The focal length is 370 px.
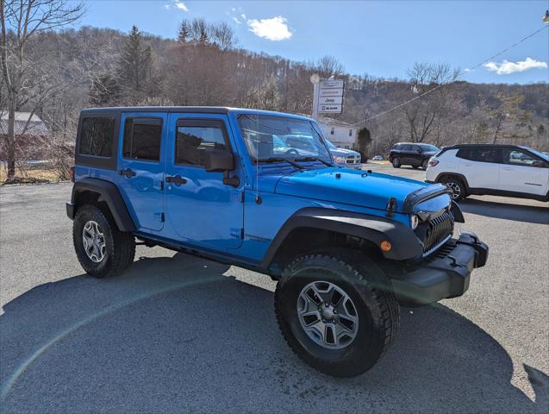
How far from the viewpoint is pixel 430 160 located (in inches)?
430

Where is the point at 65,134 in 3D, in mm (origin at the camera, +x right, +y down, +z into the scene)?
(-8896, -3106, 15688)

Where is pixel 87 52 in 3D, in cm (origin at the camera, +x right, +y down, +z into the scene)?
(-892, -738, 1755)

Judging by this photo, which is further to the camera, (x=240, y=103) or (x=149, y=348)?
(x=240, y=103)

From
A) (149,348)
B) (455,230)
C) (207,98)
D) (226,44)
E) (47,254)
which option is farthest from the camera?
(226,44)

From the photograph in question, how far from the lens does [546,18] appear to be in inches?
513

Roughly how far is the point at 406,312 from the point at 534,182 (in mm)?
7852

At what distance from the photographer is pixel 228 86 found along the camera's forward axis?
49906 millimetres

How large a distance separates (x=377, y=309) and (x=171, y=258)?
3.44 m

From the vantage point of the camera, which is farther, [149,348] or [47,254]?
[47,254]

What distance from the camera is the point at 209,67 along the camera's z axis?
164 feet

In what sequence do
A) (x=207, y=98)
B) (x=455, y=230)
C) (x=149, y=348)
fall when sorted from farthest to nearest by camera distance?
(x=207, y=98), (x=455, y=230), (x=149, y=348)

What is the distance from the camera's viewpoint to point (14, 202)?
8.97 meters

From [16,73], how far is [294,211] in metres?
16.6

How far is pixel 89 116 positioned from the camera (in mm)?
4441

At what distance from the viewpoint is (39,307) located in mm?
3543

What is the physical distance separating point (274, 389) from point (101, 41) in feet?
67.0

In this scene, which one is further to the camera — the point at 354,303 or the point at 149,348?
the point at 149,348

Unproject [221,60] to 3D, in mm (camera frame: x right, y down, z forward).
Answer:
(-7536, -20939, 52719)

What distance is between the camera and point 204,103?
45531 millimetres

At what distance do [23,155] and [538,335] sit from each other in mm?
16415

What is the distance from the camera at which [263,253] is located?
3.06 meters

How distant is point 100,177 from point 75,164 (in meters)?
0.70
